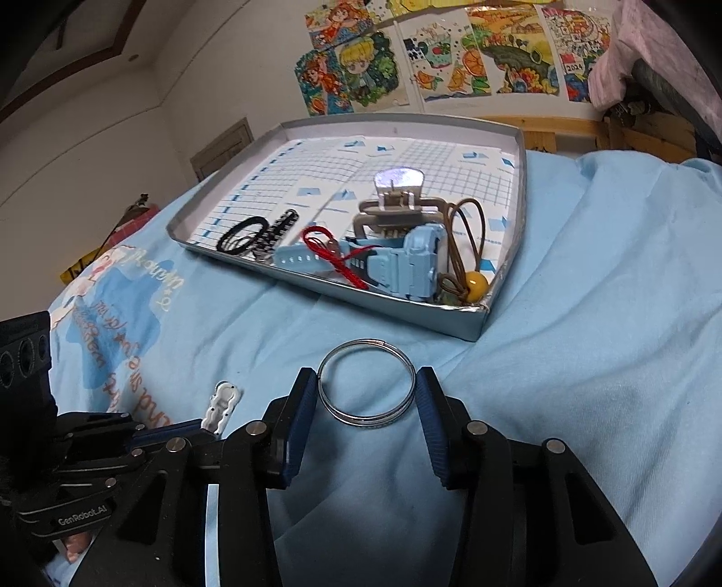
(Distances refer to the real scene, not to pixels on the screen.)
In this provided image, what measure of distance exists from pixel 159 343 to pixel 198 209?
0.644 feet

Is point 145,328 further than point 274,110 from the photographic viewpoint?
No

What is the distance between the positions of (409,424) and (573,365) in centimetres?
7.4

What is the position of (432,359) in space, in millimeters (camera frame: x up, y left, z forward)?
(-26, -33, 128)

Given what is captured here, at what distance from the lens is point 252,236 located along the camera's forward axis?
0.243 m

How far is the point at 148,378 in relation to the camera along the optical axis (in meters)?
0.152

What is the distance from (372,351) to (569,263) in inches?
4.61

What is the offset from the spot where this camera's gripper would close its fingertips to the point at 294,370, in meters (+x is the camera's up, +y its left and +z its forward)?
(0.004, 0.035, 0.005)

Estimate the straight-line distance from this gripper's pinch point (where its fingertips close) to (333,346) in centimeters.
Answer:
2.7

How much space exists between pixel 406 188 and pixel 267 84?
58.73 inches

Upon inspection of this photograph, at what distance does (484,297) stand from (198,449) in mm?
128

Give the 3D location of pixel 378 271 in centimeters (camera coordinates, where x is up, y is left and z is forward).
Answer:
(1.7, -0.7, 13.7)

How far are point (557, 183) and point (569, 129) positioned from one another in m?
0.788

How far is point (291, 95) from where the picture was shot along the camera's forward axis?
41.30 inches

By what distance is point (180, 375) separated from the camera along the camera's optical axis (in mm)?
146

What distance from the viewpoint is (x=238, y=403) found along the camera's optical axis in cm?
12.9

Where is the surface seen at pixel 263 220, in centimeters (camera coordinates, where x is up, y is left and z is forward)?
(8.3, 9.7, 25.1)

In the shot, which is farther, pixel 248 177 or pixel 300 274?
pixel 248 177

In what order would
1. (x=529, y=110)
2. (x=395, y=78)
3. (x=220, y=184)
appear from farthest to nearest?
(x=395, y=78), (x=529, y=110), (x=220, y=184)

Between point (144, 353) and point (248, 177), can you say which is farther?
point (248, 177)

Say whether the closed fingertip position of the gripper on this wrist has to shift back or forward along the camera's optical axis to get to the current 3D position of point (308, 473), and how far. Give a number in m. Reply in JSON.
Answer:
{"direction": "back", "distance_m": 0.023}

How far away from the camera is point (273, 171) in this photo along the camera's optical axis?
31.5 cm

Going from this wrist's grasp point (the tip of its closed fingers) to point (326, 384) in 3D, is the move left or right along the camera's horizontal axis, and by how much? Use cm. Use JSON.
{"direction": "left", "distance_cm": 1.9}

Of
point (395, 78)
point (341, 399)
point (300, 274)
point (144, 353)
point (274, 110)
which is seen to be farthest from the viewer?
point (274, 110)

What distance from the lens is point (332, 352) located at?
0.448 ft

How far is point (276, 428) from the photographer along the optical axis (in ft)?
0.259

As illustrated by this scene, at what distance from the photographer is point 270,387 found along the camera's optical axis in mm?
130
